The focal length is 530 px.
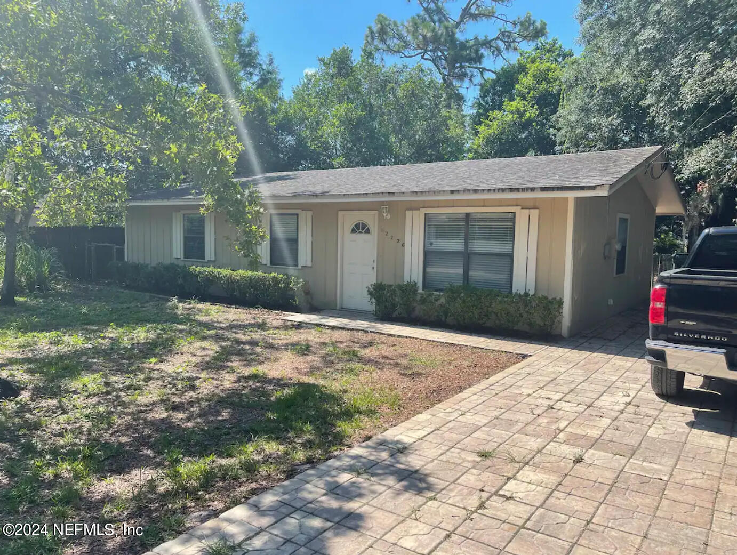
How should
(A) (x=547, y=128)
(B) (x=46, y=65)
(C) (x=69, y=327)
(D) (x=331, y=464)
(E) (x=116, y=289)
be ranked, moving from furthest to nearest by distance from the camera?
1. (A) (x=547, y=128)
2. (E) (x=116, y=289)
3. (C) (x=69, y=327)
4. (B) (x=46, y=65)
5. (D) (x=331, y=464)

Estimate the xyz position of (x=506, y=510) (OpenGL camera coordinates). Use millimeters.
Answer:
(852, -1436, -3256)

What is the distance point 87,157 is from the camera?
58.6 feet

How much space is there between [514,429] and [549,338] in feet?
14.6

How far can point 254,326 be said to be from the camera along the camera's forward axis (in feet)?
32.0

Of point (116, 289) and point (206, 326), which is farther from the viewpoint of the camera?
point (116, 289)

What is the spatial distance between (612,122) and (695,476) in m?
14.4

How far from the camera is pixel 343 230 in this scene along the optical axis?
1138 centimetres

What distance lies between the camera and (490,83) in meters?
31.0

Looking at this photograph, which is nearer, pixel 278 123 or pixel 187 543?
pixel 187 543

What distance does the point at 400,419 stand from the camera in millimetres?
4941

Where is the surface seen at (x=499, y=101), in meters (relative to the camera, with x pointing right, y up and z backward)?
(7.55, 10.15, -30.48)

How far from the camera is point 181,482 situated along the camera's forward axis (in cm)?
360

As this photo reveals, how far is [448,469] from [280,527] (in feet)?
4.36

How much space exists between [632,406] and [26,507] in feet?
17.0

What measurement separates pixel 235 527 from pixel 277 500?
367mm

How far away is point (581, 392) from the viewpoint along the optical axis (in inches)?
227

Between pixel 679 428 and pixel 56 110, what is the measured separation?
7.91 metres

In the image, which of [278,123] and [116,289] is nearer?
[116,289]

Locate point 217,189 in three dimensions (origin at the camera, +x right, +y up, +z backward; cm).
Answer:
(-181, 105, -632)

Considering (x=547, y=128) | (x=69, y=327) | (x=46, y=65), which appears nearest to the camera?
(x=46, y=65)

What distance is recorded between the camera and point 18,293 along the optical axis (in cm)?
1289

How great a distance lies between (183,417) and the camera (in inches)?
195
